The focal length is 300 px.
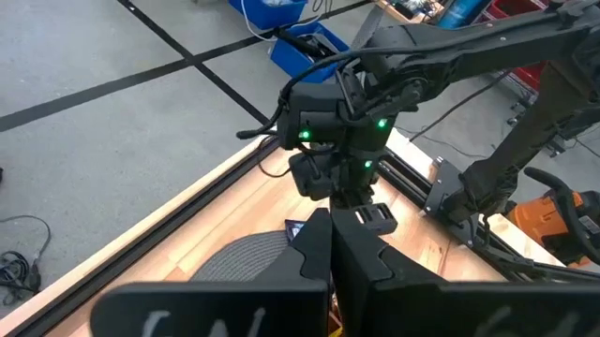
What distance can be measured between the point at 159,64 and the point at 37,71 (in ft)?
1.885

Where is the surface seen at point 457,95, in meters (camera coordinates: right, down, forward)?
(1.689, -0.830, 3.276)

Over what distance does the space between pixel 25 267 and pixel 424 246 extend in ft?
4.048

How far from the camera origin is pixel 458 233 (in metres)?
0.621

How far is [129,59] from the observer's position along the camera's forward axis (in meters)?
1.715

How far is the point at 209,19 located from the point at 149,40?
0.572 m

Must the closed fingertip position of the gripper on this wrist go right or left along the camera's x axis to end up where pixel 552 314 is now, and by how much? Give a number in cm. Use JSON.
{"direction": "right", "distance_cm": 1.8}

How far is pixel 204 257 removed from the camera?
415 millimetres

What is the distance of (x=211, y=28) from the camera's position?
7.243 feet

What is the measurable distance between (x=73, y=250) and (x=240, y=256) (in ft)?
3.240

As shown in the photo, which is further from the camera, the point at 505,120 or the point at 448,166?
the point at 505,120

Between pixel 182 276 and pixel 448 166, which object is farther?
pixel 448 166

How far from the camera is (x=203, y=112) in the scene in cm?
170.0

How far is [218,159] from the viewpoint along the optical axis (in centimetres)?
155.3

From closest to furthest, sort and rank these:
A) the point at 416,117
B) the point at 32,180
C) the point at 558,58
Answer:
1. the point at 558,58
2. the point at 32,180
3. the point at 416,117

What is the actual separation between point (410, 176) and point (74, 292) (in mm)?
615

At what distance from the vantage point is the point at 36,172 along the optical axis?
117.5 centimetres

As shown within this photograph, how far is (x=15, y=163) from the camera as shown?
1.167 metres

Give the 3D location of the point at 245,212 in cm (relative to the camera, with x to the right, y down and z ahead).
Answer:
(-9.1, 6.4, 48.0)

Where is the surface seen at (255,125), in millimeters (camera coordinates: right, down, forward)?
(-278, -269, 1798)

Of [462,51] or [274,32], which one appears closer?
[462,51]

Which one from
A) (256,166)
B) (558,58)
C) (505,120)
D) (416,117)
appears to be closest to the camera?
(558,58)

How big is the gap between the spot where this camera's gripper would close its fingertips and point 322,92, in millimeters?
221

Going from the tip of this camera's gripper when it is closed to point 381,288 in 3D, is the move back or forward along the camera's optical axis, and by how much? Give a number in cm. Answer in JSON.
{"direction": "back", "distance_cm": 5.3}

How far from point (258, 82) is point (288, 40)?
0.366 meters

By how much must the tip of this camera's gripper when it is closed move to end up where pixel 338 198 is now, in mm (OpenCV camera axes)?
(37, 17, 287)

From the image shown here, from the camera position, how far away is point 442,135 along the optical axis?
2.628 metres
